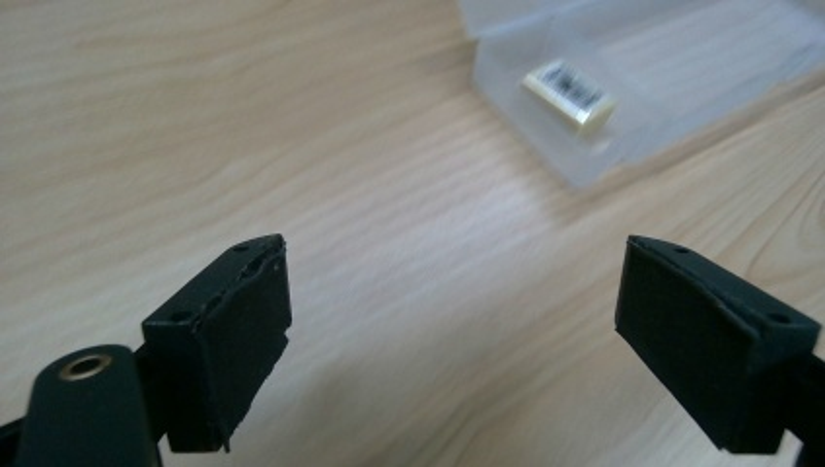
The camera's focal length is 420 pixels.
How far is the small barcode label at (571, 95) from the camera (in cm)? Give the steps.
True size ~ 3.5 cm
Endpoints: (539, 68), (604, 123)
Apparent size = sqrt((604 - 539)**2 + (123 - 68)**2) = 85 px
Depth = focal length * true size / apparent size = 420 * 3.5 / 85 = 17.3 cm
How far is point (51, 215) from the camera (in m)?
0.14
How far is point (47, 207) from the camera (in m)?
0.14
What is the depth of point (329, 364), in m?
0.12
